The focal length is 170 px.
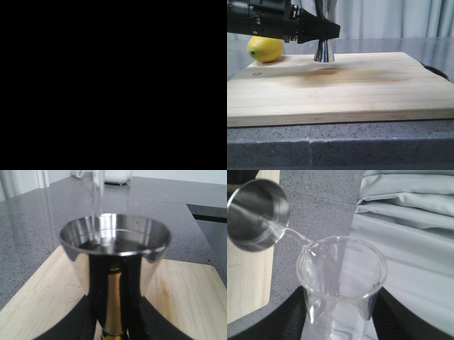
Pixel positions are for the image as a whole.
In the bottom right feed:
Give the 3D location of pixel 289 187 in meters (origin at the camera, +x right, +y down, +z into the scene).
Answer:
(-0.093, -0.114, 0.311)

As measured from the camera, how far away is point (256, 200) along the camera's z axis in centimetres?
11.3

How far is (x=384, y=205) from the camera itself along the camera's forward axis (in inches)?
20.27

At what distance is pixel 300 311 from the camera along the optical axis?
0.314ft

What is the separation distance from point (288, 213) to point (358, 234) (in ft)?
1.593

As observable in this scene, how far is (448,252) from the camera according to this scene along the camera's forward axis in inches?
18.03

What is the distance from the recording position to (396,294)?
0.556 meters

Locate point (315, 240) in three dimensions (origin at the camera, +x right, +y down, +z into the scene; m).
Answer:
(-0.066, -0.027, 0.428)

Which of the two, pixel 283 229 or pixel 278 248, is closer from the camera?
pixel 283 229

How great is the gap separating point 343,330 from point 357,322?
0.038 feet

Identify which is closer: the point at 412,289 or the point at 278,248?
the point at 278,248

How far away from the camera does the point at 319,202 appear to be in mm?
398

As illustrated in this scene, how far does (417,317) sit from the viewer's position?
3.11 inches

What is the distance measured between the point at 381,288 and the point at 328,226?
37.2 centimetres

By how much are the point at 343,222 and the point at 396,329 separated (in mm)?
470

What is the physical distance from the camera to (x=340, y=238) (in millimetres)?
136

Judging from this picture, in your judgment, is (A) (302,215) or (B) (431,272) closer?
(A) (302,215)

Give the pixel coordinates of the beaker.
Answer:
[341,276]
